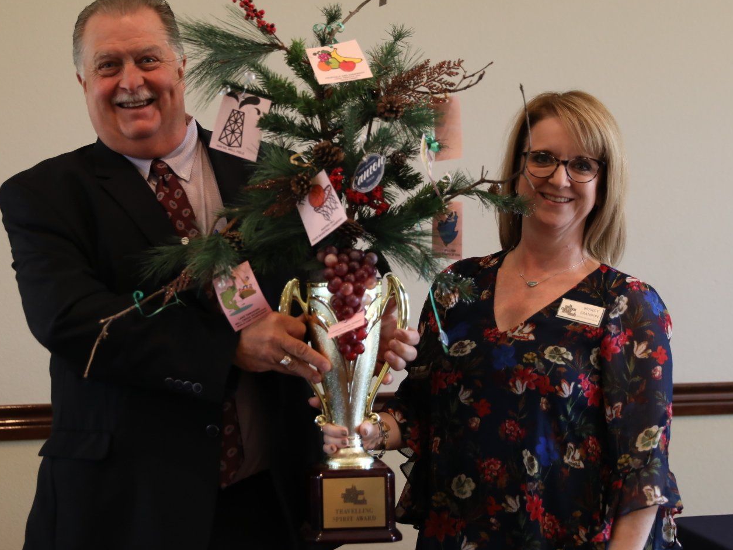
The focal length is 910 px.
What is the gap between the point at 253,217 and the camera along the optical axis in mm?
1339

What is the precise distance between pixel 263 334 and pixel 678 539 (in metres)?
1.26

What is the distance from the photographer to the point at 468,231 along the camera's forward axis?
2.74 metres

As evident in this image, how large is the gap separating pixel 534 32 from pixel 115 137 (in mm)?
1623

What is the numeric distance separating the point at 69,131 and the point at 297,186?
141 cm

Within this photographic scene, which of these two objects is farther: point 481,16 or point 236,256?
point 481,16

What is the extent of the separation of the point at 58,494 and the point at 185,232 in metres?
0.48

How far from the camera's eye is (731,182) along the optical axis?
2.92 metres

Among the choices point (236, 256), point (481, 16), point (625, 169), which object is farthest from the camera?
point (481, 16)

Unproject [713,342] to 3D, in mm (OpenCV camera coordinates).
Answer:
(1094, 211, 2923)

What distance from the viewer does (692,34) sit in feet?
9.47

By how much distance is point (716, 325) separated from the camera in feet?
9.59

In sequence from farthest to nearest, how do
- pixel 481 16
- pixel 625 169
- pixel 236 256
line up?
1. pixel 481 16
2. pixel 625 169
3. pixel 236 256

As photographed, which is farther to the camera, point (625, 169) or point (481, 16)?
point (481, 16)

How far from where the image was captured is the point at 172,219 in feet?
5.04

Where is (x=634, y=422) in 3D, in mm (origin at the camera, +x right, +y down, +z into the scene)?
(426, 235, 1474)

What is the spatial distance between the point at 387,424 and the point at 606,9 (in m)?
1.77

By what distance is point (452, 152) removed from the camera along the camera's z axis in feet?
4.82

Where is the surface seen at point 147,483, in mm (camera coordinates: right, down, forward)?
(-351, 334, 1450)

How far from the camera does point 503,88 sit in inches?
109

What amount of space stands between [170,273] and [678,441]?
6.71 ft

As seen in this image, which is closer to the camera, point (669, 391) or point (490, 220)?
point (669, 391)

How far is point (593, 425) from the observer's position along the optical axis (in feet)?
4.99
